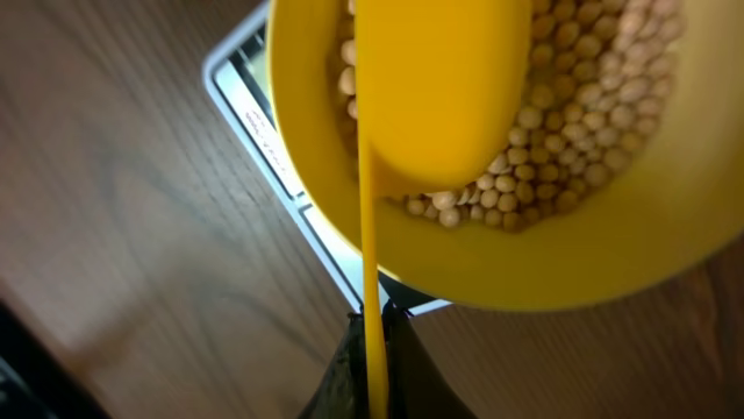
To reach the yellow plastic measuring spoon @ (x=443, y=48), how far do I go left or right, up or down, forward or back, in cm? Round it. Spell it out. right by two centimetres; up by seven centimetres; forward by three centimetres
